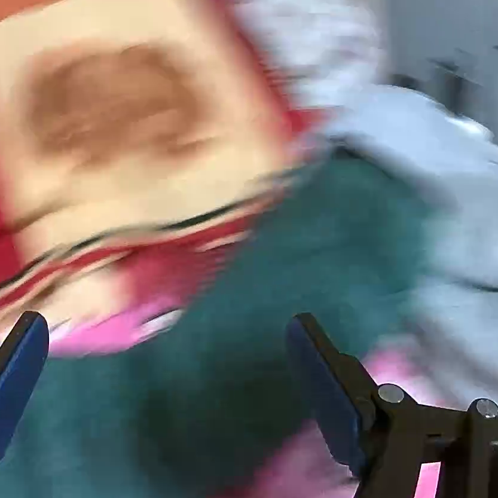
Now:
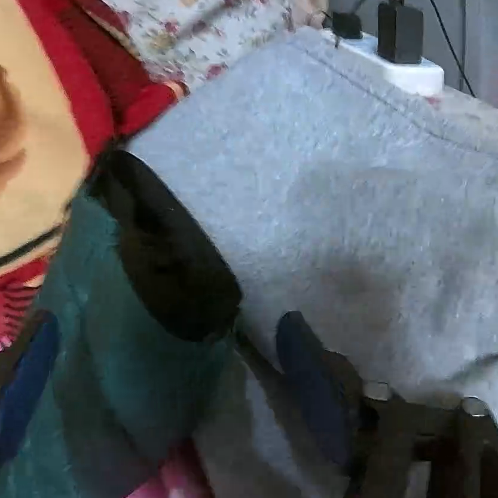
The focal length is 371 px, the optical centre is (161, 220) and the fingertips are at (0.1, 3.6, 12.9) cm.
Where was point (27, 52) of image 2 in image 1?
[213, 56]
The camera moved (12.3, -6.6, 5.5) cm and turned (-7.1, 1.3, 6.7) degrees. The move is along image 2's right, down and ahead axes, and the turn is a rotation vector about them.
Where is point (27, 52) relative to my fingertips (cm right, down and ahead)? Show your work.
Same point in image 1: (213, 56)
Lens distortion: too large to triangulate
Depth by eye ≈ 24.8 cm
Right of the camera ≈ -10.2 cm
Down from the camera ≈ -12.8 cm
From the fingertips = (right, down, depth) − fingertips = (-10.2, -12.8, 24.8) − (0.1, 3.6, 12.9) = (-10.3, -16.4, 11.9) cm
Between the fingers? no
